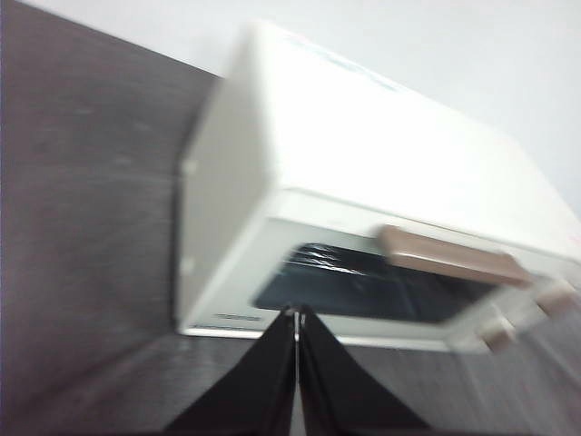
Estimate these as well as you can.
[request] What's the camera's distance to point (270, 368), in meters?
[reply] around 0.084 m
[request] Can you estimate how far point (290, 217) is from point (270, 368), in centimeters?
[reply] around 16.1 cm
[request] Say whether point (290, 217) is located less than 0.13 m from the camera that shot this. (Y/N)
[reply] N
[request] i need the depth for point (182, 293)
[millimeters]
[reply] around 333 mm
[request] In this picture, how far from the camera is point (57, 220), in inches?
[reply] around 14.5 in
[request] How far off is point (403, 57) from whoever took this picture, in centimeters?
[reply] around 68.8 cm
